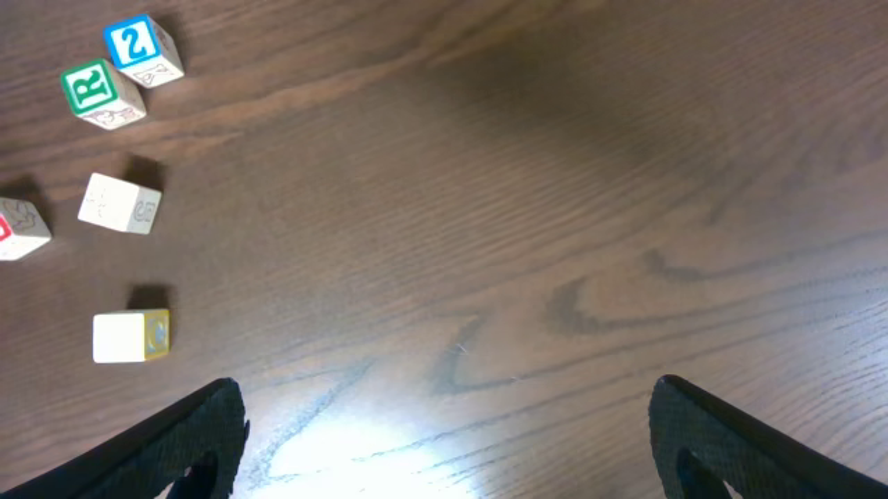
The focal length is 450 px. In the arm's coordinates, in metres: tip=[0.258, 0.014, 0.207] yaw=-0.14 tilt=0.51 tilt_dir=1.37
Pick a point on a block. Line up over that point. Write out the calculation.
Block: pixel (103, 96)
Spot straight below the gripper: (429, 324)
Offset right in the image ≈ -0.208 m
Offset up in the image ≈ 0.144 m
Image right, in the arm's axes = (cos(yaw), sin(yaw)) = (cos(-0.14), sin(-0.14)) = (0.990, -0.140)
Image up, in the arm's axes = (-sin(yaw), cos(yaw)) = (0.140, 0.990)
Move = offset right × image right + offset up × image up = -0.208 × (0.990, -0.140) + 0.144 × (0.140, 0.990) = (-0.186, 0.172) m
Goal = tip + move = (0.258, 0.014) + (-0.186, 0.172) = (0.072, 0.186) m
Distance to move = √((-0.186)² + 0.172²) = 0.253 m
Lined up before the move (within 0.02 m)? 0.253 ≥ 0.02, so no
